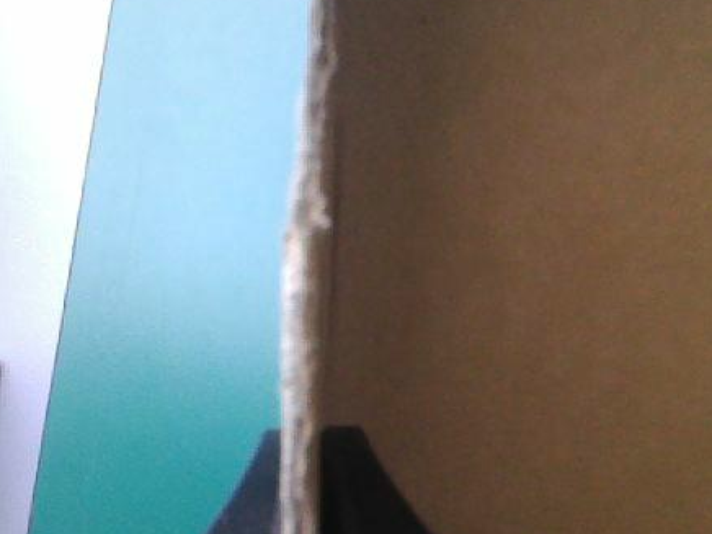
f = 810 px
Input: Is point (43, 2) farther from the camera than point (93, 412)? Reply YES or NO.
Output: YES
Input: Measure point (75, 466) to point (64, 62), straight line. Use millimeters. Reply in plain English.
Output: I get 1139 millimetres.
Input: How far is point (235, 302) from where the picture was taken (millimeters)? Reply in plain English.
Output: Roughly 403 millimetres from the viewpoint.
Input: camera distance: point (64, 62) less than point (75, 466)? Reply YES or NO.
Output: NO
Input: Find the distance between point (265, 422) and the camera. Use millimeters. Reply in plain English.
Output: 386 millimetres from the camera.
Input: Tell me how far into the scene point (35, 157) sits, measured from the camera. Use millimeters. Reply in plain English.
Output: Estimated at 1461 millimetres.
